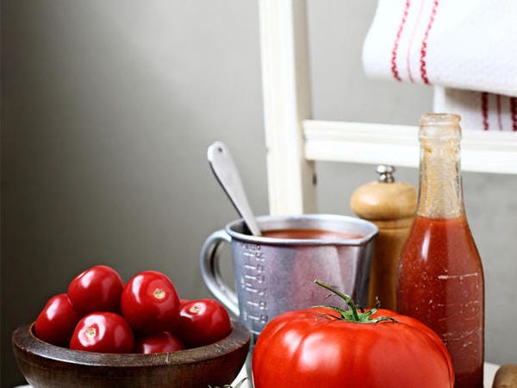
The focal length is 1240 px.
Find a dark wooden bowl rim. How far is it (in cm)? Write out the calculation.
Pixel: (129, 359)
Edges: (14, 345), (248, 343)
Size in pixels = sqrt((248 - 14)**2 + (345 - 343)**2) = 234 px
Physical size ~ 14.4 cm
Depth = focal length * physical size / size in pixels = 1240 * 14.4 / 234 = 76.3 cm
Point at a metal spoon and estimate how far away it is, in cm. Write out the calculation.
Pixel: (231, 183)
Edges: (213, 144), (256, 234)
Size in pixels = sqrt((256 - 213)**2 + (234 - 144)**2) = 100 px
Physical size ~ 6.9 cm
Depth = focal length * physical size / size in pixels = 1240 * 6.9 / 100 = 85.6 cm
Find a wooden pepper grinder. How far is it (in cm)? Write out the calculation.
Pixel: (391, 229)
Edges: (384, 307), (386, 165)
Size in pixels = sqrt((386 - 384)**2 + (307 - 165)**2) = 142 px
Physical size ~ 10.0 cm
Depth = focal length * physical size / size in pixels = 1240 * 10.0 / 142 = 87.3 cm
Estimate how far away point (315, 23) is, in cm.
116.2
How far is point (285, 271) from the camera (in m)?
0.818
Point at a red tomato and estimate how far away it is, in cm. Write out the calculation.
Pixel: (102, 334)
Edges: (72, 334), (133, 335)
Size in pixels = sqrt((133 - 72)**2 + (335 - 334)**2) = 61 px
Physical size ~ 3.8 cm
Depth = focal length * physical size / size in pixels = 1240 * 3.8 / 61 = 77.2 cm
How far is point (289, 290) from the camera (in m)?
0.822
